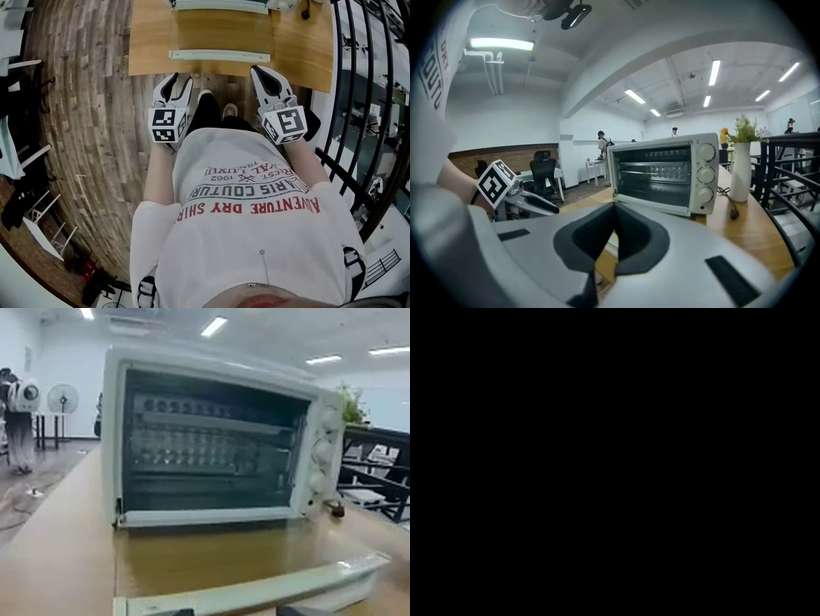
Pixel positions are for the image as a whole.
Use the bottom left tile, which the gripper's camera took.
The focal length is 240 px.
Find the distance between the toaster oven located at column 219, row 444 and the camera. 40.1 cm.
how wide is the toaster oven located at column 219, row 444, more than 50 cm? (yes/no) No.
